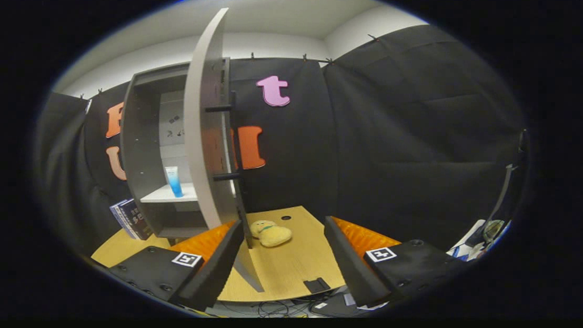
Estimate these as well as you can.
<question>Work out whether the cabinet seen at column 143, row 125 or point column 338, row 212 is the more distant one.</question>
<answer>Point column 338, row 212.</answer>
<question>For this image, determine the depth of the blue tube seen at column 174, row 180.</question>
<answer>19.7 inches.</answer>
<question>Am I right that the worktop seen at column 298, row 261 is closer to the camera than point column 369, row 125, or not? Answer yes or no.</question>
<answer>Yes.</answer>
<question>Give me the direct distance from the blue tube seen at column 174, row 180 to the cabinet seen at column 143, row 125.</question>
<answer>13.0 inches.</answer>
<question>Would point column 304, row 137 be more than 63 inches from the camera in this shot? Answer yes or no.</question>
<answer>No.</answer>
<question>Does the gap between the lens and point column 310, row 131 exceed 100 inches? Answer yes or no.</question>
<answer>No.</answer>
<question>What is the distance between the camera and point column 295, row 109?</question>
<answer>44.7 inches.</answer>
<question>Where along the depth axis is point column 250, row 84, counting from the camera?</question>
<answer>41.3 inches.</answer>
